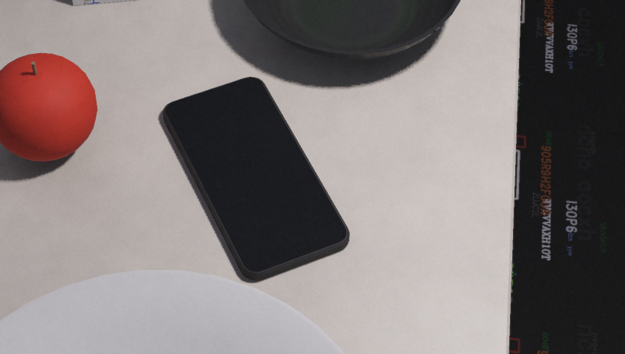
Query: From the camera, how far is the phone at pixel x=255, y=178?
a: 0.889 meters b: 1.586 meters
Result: a
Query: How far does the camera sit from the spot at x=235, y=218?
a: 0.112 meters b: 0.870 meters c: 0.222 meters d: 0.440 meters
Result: b
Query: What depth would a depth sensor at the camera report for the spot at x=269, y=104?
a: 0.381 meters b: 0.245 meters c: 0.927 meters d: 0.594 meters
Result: c
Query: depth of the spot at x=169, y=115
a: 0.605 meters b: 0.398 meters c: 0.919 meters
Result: c
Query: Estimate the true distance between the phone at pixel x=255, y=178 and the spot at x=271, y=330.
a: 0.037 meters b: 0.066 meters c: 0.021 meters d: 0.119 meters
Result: d
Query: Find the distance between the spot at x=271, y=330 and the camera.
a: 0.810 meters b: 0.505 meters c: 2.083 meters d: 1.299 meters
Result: a
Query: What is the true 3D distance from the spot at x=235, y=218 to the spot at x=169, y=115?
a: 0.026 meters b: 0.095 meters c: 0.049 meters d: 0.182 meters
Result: b
